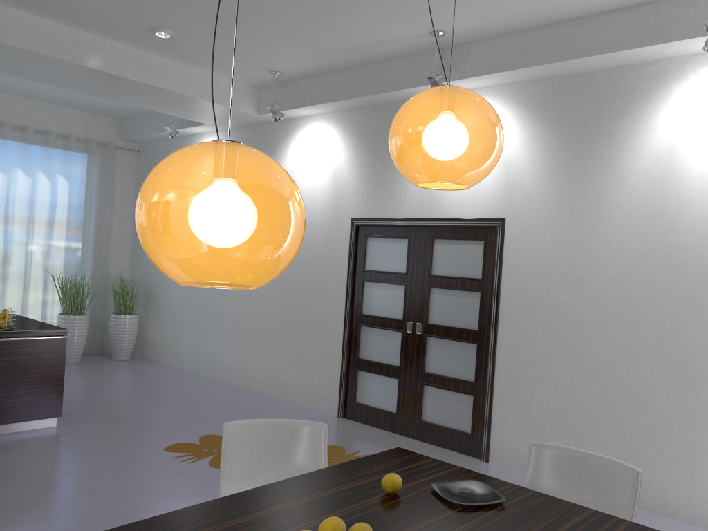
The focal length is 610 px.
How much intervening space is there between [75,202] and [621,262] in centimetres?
732

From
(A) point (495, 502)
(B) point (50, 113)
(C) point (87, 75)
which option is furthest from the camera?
(B) point (50, 113)

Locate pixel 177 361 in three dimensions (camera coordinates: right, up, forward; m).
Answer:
(-2.42, -1.31, 8.40)

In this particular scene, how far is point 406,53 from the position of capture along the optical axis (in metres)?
5.48

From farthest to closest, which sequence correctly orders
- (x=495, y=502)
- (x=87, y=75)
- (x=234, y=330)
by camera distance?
(x=234, y=330)
(x=87, y=75)
(x=495, y=502)

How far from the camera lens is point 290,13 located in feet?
15.6

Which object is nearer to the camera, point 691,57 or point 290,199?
point 290,199

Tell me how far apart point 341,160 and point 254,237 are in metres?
5.39

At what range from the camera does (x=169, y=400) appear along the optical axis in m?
6.55

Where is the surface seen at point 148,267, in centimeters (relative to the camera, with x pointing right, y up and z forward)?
(-303, -3, 904)

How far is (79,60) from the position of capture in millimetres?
5475

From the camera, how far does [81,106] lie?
848cm

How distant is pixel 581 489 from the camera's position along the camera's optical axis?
2.78m

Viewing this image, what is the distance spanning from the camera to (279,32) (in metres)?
5.19

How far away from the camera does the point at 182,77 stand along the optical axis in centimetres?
624

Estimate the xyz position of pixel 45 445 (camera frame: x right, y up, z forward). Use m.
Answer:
(-2.42, -1.42, 4.82)

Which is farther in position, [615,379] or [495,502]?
[615,379]

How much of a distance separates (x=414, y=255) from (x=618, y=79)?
7.44 ft

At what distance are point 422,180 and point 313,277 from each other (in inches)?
191

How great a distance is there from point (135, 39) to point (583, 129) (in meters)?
3.99

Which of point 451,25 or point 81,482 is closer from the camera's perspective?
point 81,482

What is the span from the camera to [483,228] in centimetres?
531

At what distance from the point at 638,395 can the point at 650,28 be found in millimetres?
2546
